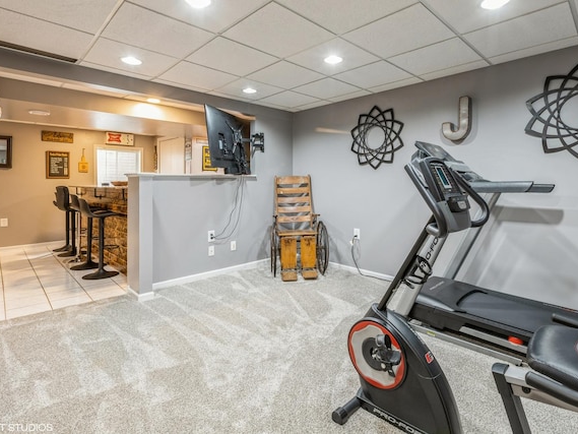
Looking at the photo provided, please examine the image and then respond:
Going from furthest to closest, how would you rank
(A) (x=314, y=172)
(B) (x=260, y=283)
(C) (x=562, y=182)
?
1. (A) (x=314, y=172)
2. (B) (x=260, y=283)
3. (C) (x=562, y=182)

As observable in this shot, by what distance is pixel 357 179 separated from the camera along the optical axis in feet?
13.8

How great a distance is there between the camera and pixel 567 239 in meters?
2.64

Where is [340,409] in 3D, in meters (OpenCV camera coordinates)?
(0.26, 0.97, 1.67)

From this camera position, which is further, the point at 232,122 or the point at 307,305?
the point at 232,122

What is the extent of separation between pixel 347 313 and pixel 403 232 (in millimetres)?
1288

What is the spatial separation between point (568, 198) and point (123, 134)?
7081mm

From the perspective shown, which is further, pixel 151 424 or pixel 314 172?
pixel 314 172

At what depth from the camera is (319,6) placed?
6.58 feet

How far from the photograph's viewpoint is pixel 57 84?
132 inches

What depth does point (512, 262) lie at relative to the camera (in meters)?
2.94

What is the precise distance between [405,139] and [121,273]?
3807 mm

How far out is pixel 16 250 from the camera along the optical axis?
558 centimetres

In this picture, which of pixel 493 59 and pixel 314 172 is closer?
pixel 493 59

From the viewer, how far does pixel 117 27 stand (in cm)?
233

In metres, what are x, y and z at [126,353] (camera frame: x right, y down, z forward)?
(-1.13, 0.95, 2.34)

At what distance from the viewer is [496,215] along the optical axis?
119 inches

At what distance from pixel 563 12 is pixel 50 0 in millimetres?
3121

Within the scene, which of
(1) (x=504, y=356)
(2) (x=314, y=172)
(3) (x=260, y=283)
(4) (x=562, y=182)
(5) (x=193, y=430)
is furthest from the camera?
(2) (x=314, y=172)

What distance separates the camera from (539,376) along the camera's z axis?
1.10 m

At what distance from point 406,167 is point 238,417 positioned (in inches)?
59.6

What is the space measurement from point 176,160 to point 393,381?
6165 millimetres

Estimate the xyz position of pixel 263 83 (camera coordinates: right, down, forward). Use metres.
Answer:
(-0.27, -1.42, 3.56)
